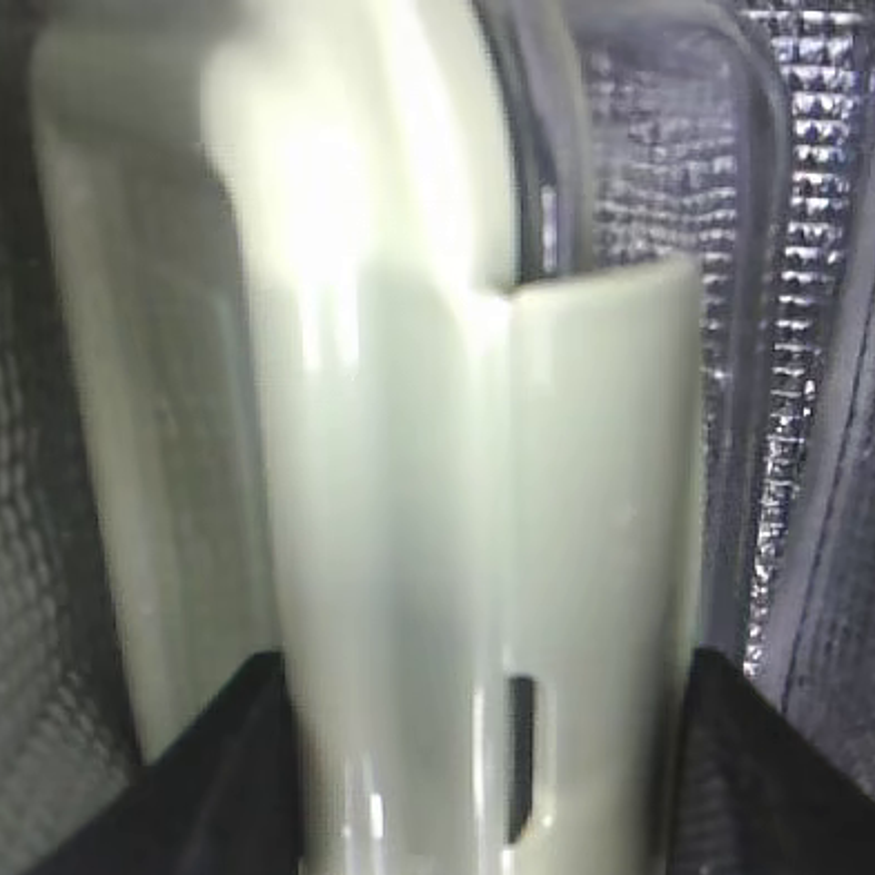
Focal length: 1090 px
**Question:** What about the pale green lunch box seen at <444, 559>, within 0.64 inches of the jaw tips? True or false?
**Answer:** False.

